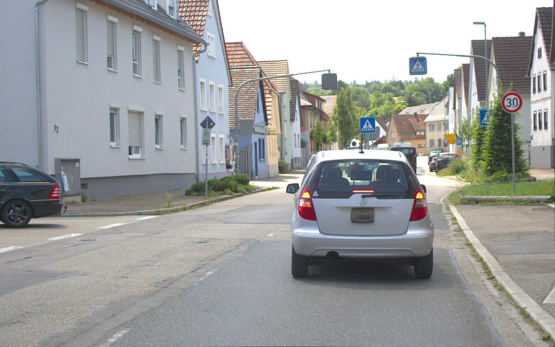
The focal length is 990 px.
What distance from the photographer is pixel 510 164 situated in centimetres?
4283

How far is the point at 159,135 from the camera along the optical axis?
37.9 metres

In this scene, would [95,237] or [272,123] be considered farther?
[272,123]

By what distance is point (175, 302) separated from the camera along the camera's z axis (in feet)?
34.3

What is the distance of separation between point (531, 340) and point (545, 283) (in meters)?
3.35

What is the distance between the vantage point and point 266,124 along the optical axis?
60805 mm

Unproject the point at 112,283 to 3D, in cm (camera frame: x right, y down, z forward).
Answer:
(-193, 133, 1172)

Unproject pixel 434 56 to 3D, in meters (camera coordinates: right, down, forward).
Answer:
(7.51, -5.33, 46.70)

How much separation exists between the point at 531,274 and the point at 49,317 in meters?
6.23

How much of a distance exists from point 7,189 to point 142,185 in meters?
15.0

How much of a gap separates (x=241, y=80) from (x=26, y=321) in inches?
1742

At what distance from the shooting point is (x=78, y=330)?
8712 mm

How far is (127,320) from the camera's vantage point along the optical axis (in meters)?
9.21

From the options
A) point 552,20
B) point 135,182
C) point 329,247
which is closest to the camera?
point 329,247

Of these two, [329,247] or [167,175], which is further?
[167,175]

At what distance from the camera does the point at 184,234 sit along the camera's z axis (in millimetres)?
19252

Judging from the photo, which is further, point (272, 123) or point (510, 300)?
point (272, 123)

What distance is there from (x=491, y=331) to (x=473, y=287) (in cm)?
299

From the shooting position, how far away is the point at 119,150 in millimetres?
33352

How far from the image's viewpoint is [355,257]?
38.5 ft

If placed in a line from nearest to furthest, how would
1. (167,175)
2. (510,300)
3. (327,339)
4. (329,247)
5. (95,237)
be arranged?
1. (327,339)
2. (510,300)
3. (329,247)
4. (95,237)
5. (167,175)

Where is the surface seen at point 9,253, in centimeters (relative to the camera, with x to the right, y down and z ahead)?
(-430, 133, 1598)

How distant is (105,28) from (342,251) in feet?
73.4
